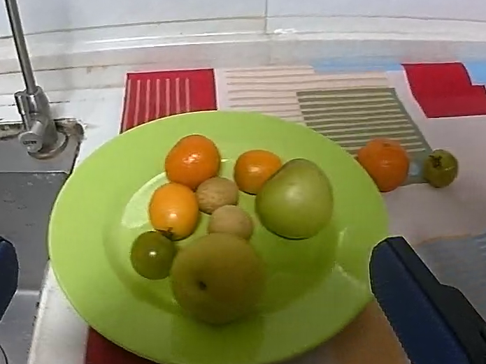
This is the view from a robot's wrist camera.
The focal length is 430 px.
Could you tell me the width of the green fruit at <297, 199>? Approx. 48 mm
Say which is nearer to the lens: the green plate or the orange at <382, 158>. The green plate
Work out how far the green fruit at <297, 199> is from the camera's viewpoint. Approx. 247 mm
